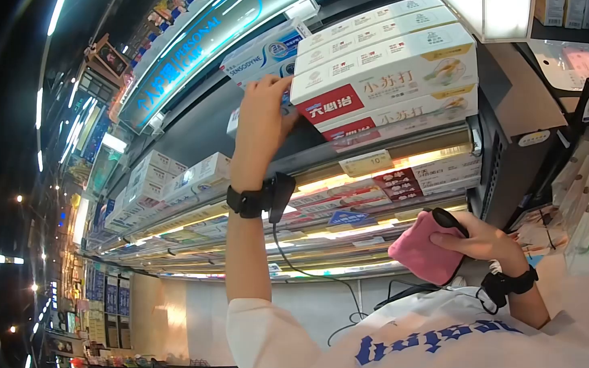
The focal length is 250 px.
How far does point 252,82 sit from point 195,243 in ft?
2.368

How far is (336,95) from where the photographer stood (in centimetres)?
23.7

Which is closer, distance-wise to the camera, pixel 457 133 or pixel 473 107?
pixel 473 107

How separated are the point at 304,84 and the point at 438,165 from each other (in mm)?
256

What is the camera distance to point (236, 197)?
0.993 ft

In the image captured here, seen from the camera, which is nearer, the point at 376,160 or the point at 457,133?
the point at 457,133

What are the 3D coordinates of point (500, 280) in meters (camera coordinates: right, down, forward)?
(0.324, 0.154, 0.271)

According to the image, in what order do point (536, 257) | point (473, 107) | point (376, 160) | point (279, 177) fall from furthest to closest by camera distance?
1. point (536, 257)
2. point (279, 177)
3. point (376, 160)
4. point (473, 107)

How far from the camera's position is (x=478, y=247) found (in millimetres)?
262

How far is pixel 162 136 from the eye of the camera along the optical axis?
2.879 ft

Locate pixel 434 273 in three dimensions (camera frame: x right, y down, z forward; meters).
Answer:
(0.211, 0.139, 0.319)

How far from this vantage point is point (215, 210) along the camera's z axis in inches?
19.22

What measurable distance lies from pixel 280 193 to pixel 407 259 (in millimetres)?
216

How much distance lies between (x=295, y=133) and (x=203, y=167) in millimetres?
170

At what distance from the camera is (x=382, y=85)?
0.215m

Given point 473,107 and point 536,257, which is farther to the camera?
point 536,257

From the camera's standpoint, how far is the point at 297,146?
1.228 feet

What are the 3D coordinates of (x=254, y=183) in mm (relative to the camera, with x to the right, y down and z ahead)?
(-49, -1, 302)

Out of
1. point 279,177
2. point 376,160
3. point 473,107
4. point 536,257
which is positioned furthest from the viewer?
point 536,257

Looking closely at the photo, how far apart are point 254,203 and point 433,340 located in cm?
30.0

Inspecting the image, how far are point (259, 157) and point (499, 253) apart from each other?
1.165ft

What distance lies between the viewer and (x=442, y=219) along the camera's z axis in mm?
289

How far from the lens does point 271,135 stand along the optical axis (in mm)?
305
